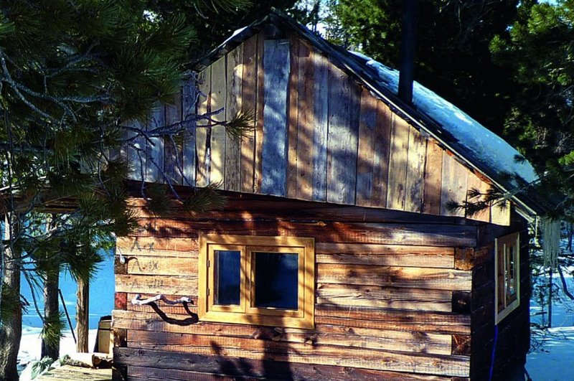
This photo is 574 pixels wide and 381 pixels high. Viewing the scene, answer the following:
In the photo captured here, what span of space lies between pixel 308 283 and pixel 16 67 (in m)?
4.74

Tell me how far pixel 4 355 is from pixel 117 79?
36.2 feet

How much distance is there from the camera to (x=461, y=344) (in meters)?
7.14

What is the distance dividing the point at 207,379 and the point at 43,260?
4846 millimetres

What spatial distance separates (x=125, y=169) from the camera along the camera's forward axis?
192 inches

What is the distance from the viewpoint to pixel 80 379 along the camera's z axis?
1009 centimetres

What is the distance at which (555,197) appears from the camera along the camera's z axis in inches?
341

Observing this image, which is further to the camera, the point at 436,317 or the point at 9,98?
the point at 436,317

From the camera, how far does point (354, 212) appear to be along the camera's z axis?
24.9 feet

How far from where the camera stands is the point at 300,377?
783cm

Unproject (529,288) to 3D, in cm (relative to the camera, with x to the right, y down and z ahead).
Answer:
(428, 173, 1173)

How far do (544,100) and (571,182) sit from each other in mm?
6033

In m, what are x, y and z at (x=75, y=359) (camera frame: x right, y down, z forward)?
(-3.57, 2.85, 11.27)

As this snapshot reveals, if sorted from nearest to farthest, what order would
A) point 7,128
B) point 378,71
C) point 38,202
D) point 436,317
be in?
point 7,128, point 38,202, point 436,317, point 378,71

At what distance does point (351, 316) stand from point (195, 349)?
2.08 metres

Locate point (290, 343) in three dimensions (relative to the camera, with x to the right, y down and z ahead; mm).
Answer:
(46, 1800, 7852)

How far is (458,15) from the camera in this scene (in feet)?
41.7

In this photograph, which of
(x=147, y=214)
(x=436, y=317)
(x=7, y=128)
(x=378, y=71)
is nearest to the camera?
(x=7, y=128)

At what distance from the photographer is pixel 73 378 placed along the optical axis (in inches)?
401

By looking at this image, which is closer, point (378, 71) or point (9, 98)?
point (9, 98)

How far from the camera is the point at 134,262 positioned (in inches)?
342

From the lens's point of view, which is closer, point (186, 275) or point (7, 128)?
point (7, 128)

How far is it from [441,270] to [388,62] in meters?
10.4
